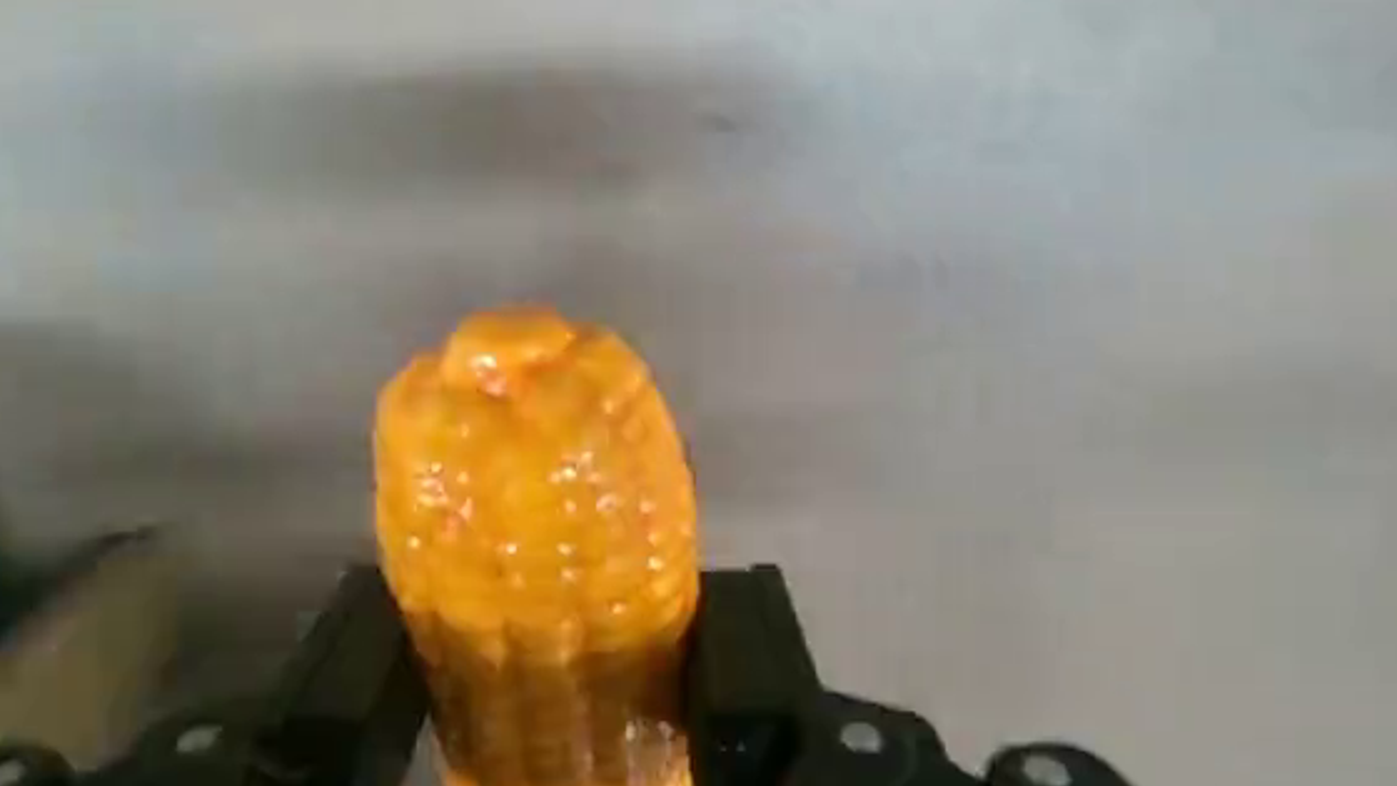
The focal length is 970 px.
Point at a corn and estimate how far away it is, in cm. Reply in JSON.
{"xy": [545, 545], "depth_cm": 11.3}
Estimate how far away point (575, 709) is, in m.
0.119
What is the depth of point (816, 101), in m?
0.233
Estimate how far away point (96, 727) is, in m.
0.230
